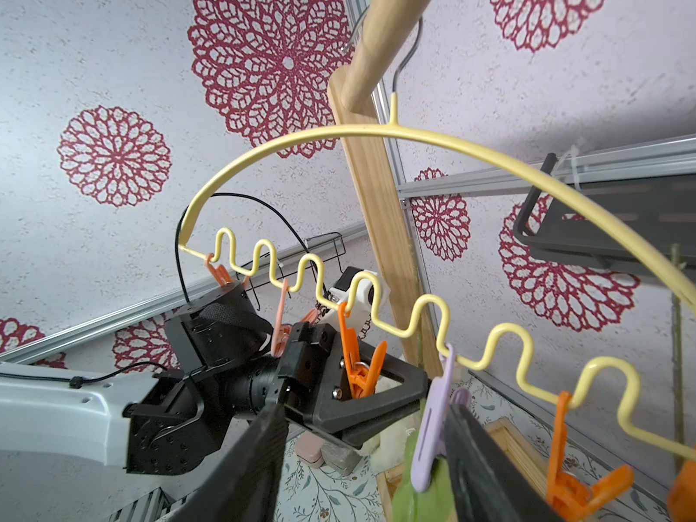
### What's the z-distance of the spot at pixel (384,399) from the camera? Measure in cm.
19.5 centimetres

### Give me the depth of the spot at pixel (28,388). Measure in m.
0.256 metres

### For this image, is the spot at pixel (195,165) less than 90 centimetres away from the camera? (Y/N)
Y

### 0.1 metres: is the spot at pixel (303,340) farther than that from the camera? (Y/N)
Y

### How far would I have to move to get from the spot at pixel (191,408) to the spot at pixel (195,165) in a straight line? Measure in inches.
19.5 inches

